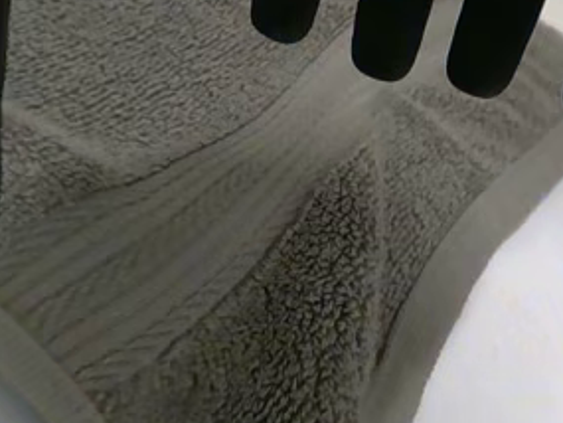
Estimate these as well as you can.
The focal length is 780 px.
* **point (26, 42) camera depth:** 23.1 cm
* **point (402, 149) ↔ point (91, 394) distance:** 15.1 cm
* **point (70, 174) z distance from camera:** 20.2 cm
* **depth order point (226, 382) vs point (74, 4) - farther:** Point (74, 4)
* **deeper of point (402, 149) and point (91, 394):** Point (402, 149)
